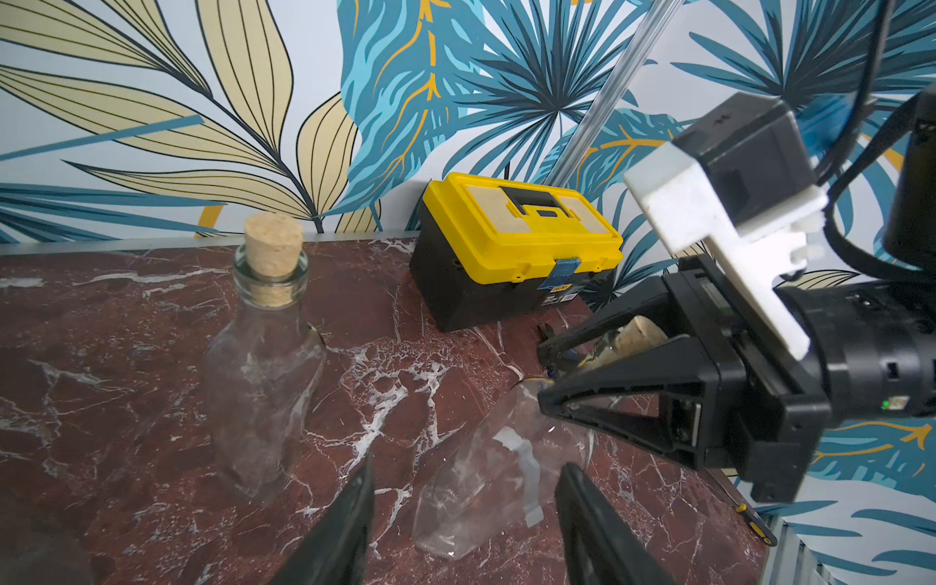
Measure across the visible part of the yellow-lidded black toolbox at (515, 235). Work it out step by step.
Real size ≈ 36.5 cm
Edges: (410, 263), (600, 214)
Size in pixels = √((600 - 410)² + (263 - 214)²) = 196 px
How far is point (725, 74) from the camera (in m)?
0.557
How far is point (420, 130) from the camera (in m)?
0.536
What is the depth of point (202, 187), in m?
0.420
